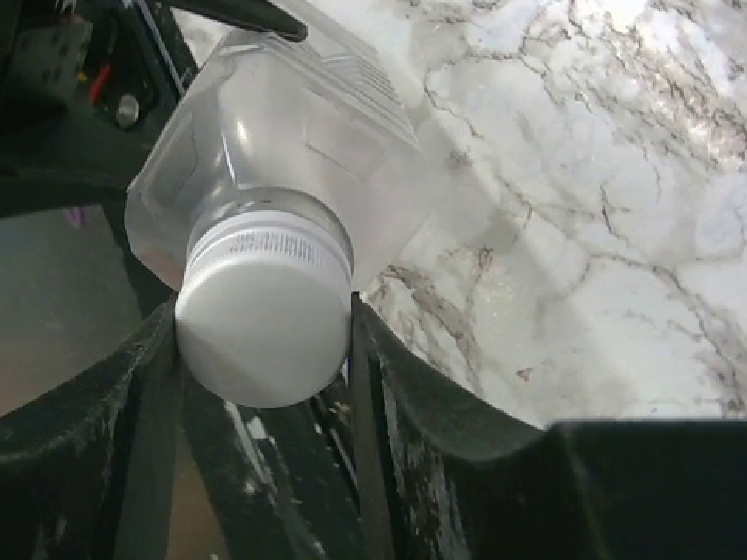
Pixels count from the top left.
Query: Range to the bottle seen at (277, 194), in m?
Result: 0.156 meters
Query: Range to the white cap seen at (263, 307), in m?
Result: 0.133 meters
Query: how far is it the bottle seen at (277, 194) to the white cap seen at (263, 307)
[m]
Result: 0.035 meters
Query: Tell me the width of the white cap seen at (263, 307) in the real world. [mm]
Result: 39 millimeters
